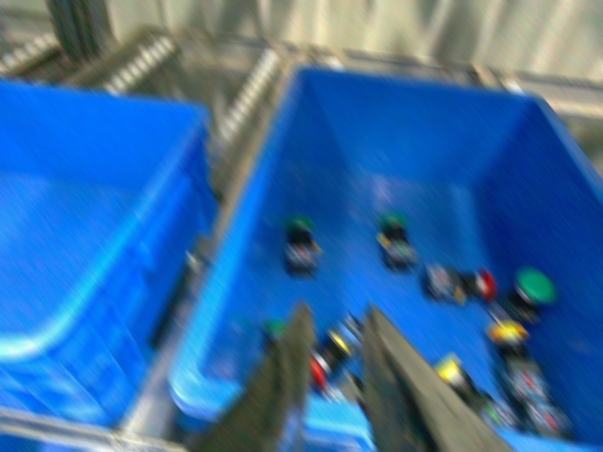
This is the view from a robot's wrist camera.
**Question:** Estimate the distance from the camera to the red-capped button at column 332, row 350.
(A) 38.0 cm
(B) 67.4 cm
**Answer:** (A)

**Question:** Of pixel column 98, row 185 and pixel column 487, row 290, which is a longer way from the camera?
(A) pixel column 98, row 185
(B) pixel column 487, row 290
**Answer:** (A)

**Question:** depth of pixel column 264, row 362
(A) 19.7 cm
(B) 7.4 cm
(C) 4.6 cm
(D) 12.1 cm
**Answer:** (B)

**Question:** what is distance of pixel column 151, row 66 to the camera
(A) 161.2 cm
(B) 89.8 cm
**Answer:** (B)

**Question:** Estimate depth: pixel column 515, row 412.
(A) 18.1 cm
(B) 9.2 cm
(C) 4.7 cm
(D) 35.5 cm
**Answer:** (D)

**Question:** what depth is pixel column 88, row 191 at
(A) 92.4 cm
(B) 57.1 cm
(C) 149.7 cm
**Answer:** (B)

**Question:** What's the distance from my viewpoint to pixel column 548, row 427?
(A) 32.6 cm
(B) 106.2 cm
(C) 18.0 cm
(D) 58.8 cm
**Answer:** (A)

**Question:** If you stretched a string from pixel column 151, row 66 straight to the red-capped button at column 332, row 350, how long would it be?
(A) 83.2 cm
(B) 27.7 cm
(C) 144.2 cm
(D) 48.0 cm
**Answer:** (A)

